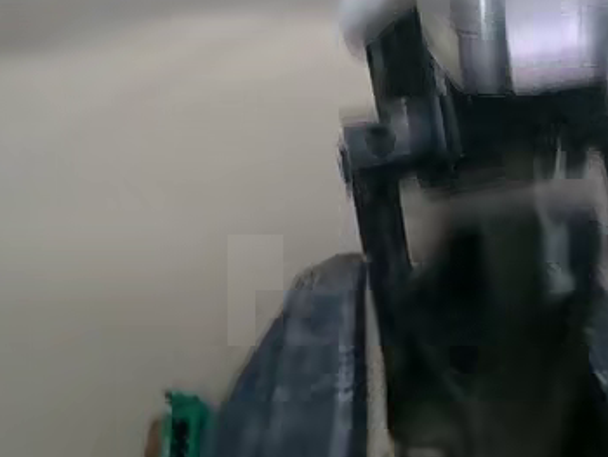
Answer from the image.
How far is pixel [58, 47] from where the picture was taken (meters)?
Depth: 0.234m.
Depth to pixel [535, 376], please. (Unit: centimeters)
Approximately 7.4cm.
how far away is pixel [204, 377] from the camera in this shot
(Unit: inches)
Roughly 7.1in from the viewpoint.
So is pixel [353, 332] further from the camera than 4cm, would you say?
Yes
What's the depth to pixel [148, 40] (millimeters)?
Its depth is about 229mm.
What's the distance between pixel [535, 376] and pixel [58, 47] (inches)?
It comes to 8.1in.
